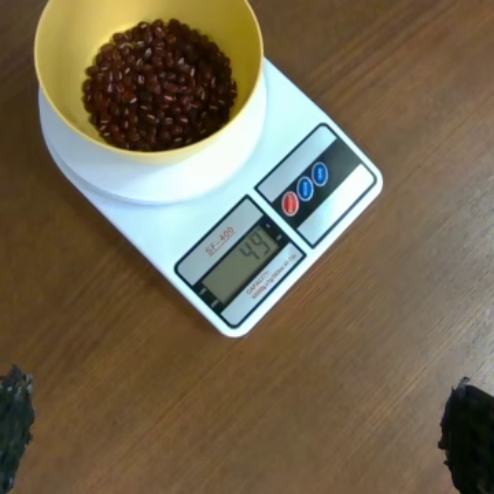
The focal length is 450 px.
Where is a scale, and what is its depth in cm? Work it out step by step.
Pixel: (231, 217)
Edges: (122, 234), (282, 76)
Size in pixels = √((282 - 122)² + (234 - 76)²) = 225 px
Actual size ≈ 15.1 cm
Distance = focal length · actual size / size in pixels = 450 · 15.1 / 225 = 30.2 cm
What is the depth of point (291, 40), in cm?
33.5
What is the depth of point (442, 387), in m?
0.298
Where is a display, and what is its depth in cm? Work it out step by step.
Pixel: (254, 249)
Edges: (212, 292), (268, 236)
Size in pixels = √((268 - 212)² + (292 - 236)²) = 79 px
Actual size ≈ 5.1 cm
Distance = focal length · actual size / size in pixels = 450 · 5.1 / 79 = 29.1 cm
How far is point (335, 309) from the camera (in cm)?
30.2
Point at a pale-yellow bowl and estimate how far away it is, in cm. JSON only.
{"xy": [77, 26], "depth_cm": 25.3}
